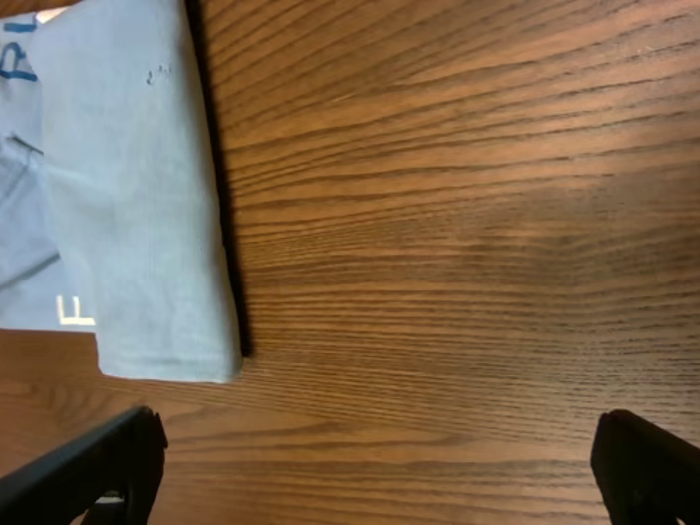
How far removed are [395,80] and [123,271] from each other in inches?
7.68

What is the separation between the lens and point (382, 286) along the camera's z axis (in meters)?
0.225

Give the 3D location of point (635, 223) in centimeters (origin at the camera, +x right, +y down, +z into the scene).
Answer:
(10.1, -1.4, 16.1)

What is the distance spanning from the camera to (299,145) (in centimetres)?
23.2

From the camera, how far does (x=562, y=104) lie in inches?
6.48

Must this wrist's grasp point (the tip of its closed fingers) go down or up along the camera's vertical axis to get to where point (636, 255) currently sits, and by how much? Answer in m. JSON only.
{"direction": "up", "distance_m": 0.037}

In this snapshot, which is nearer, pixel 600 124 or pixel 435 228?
pixel 600 124

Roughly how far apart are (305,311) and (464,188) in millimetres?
111

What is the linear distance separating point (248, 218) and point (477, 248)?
0.423ft

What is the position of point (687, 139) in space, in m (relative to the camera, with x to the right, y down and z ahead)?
(0.110, -0.040, 0.147)

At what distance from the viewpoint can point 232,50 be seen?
0.241 meters

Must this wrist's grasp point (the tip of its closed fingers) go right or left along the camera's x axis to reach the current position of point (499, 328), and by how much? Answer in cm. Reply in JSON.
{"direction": "right", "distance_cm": 5.8}

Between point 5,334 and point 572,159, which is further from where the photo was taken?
point 5,334

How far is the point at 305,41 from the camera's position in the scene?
0.710 feet

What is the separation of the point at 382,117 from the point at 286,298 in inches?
4.38

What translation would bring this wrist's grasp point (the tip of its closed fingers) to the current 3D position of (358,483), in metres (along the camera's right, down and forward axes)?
(-0.001, 0.089, 0.170)

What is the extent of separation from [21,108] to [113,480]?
1.053 feet

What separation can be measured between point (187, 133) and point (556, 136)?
17.3cm

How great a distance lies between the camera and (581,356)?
7.15 inches

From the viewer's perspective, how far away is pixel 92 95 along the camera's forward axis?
0.858 ft

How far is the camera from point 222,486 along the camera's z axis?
33.9 centimetres

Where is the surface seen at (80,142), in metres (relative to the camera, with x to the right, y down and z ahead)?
(-0.152, -0.068, 0.275)

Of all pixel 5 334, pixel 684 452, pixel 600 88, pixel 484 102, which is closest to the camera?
pixel 684 452

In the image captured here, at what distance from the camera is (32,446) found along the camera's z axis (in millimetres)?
511

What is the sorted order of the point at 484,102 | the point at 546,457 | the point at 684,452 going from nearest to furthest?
1. the point at 684,452
2. the point at 484,102
3. the point at 546,457

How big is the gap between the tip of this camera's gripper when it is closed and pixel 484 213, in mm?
120

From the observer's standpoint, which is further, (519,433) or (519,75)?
(519,433)
